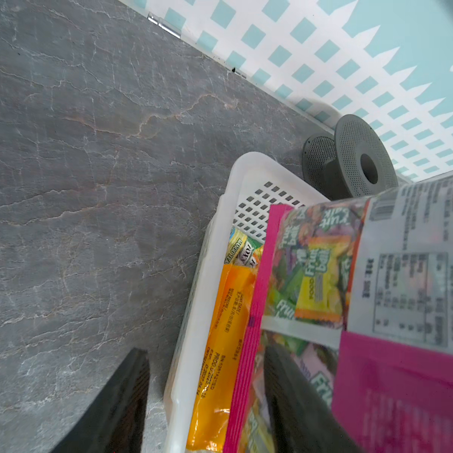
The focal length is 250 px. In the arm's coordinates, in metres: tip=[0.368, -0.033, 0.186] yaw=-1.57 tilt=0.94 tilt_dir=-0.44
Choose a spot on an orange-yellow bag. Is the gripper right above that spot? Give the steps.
Orange-yellow bag: at (211, 414)
Spot straight below the gripper: (108, 337)
Error right in the picture ~ 0.086 m
Error up in the picture ~ -0.060 m
Picture right, in the arm's axes = (cos(yaw), sin(yaw)) = (cos(-1.57), sin(-1.57)) = (0.001, -1.000)
Picture up, in the arm's axes = (-sin(yaw), cos(yaw)) = (1.000, 0.001)
Move = error right * picture right + error up * picture up = 0.086 * (0.001, -1.000) + (-0.060) * (1.000, 0.001) = (-0.060, -0.086) m
Goal = tip + move = (0.368, -0.033) + (-0.060, -0.086) = (0.308, -0.119) m
Distance to move = sqrt((-0.060)**2 + (-0.086)**2) = 0.105 m
Lined up (within 0.02 m)? 0.105 >= 0.02, so no
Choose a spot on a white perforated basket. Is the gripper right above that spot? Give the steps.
White perforated basket: at (261, 184)
Spot straight below the gripper: (108, 337)
Error right in the picture ~ 0.114 m
Error up in the picture ~ 0.134 m
Picture right, in the arm's axes = (cos(yaw), sin(yaw)) = (cos(-1.57), sin(-1.57)) = (0.001, -1.000)
Picture up, in the arm's axes = (-sin(yaw), cos(yaw)) = (1.000, 0.001)
Move = error right * picture right + error up * picture up = 0.114 * (0.001, -1.000) + 0.134 * (1.000, 0.001) = (0.134, -0.114) m
Goal = tip + move = (0.368, -0.033) + (0.134, -0.114) = (0.502, -0.147) m
Distance to move = sqrt(0.134**2 + (-0.114)**2) = 0.176 m
Lined up (within 0.02 m)? 0.176 >= 0.02, so no
